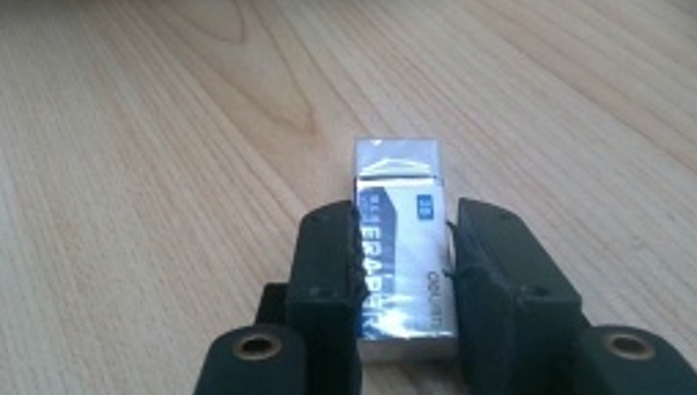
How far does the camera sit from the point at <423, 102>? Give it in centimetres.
14.1 centimetres

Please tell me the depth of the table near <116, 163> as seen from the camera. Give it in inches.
5.7 inches

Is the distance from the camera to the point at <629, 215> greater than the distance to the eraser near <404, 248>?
yes

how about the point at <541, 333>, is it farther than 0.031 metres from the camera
yes

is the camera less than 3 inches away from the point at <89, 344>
no

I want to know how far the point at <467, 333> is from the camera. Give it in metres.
0.084 metres

